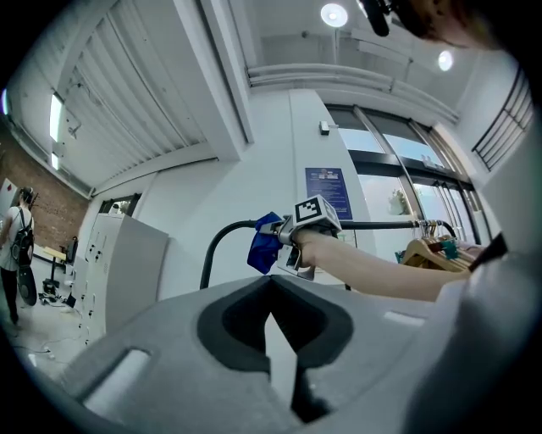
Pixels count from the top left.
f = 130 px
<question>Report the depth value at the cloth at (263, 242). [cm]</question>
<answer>31.7</answer>
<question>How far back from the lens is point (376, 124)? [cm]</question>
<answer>180.4</answer>
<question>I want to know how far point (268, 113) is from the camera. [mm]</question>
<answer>1535</answer>
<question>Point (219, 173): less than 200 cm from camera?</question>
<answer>Yes</answer>
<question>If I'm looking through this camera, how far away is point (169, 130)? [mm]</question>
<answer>1059</answer>
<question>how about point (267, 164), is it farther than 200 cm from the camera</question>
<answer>No</answer>
